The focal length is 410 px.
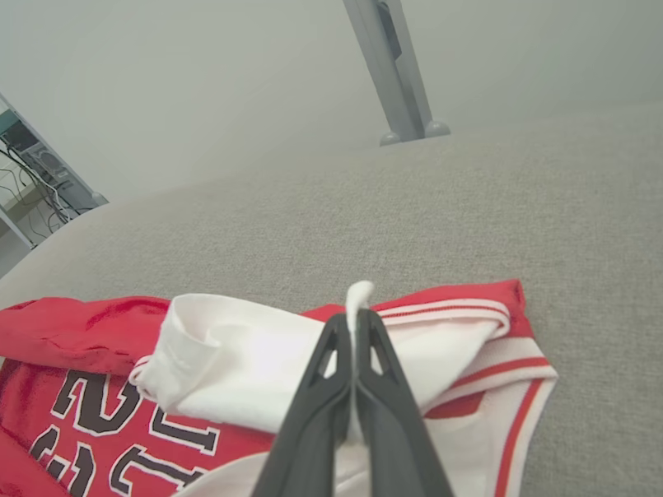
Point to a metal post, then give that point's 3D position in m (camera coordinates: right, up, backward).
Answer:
[391, 50], at (0.090, 0.293, -0.627)

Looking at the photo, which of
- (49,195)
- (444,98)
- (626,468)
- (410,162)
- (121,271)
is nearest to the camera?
(626,468)

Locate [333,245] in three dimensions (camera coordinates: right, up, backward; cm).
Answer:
(0.2, 0.2, -29.8)

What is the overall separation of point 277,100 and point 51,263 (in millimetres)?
448

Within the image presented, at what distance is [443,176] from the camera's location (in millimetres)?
307

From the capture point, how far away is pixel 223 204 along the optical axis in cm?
45.5

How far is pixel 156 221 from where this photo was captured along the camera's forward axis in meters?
0.501

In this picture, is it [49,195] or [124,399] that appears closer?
[124,399]

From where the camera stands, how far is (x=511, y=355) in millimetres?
150

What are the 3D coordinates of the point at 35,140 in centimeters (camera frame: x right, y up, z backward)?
(-103.5, 37.8, -149.0)

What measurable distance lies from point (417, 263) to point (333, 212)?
120 mm

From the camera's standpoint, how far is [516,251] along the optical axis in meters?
0.208

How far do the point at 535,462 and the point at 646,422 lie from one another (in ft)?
0.128

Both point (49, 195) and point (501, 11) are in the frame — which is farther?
point (49, 195)

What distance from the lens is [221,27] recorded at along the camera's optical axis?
716 mm

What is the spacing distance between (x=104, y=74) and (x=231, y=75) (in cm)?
33.9

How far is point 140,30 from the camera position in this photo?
0.794m

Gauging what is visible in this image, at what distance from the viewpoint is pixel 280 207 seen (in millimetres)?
388
